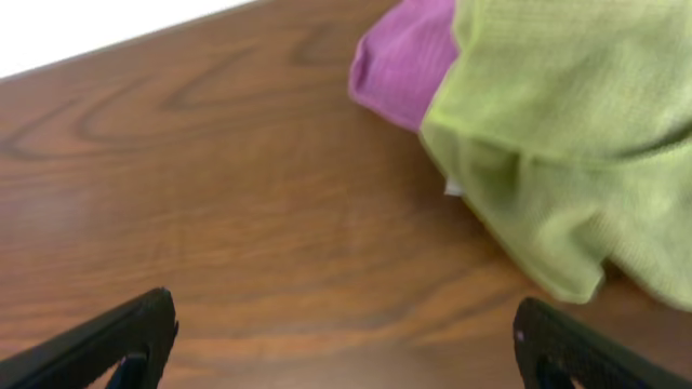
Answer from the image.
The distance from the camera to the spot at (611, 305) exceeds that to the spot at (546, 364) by thirteen centimetres.
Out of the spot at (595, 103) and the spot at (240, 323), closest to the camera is the spot at (595, 103).
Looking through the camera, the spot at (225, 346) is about twenty-five centimetres away.
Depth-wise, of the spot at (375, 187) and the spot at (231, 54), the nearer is the spot at (375, 187).
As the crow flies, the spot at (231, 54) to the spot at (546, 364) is thirty-six centimetres.
